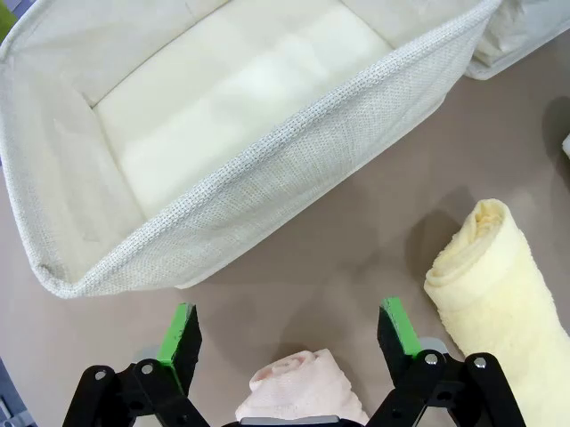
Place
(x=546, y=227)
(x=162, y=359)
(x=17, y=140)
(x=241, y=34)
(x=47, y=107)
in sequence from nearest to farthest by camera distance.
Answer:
(x=162, y=359), (x=17, y=140), (x=47, y=107), (x=546, y=227), (x=241, y=34)

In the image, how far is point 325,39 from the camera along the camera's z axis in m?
0.254

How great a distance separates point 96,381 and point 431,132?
0.267 metres

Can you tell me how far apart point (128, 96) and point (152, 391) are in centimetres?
27.7

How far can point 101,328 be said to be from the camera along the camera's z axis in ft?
0.833

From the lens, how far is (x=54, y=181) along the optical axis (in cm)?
16.6

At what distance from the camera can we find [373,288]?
0.230 m

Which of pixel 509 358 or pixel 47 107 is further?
pixel 47 107

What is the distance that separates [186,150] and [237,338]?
0.157m

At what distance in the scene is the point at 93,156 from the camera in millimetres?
235

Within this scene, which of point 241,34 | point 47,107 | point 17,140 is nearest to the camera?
point 17,140

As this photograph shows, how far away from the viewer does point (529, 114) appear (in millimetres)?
227

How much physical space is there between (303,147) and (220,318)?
6.61 inches

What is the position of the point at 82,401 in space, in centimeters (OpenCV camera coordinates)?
(-6.1, 5.5, 7.2)

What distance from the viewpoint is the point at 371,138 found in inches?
6.63

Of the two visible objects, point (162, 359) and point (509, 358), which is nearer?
point (162, 359)

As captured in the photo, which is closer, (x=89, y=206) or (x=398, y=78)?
(x=398, y=78)

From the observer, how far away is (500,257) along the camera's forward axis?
0.159 m

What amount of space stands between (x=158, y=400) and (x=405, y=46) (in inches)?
5.97

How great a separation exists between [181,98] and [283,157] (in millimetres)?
187

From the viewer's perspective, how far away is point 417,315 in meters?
0.224

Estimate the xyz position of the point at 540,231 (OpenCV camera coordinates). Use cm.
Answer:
(21.9, 1.1, 21.6)

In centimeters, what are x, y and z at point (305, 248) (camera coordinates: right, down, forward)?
(1.6, 2.2, 24.0)
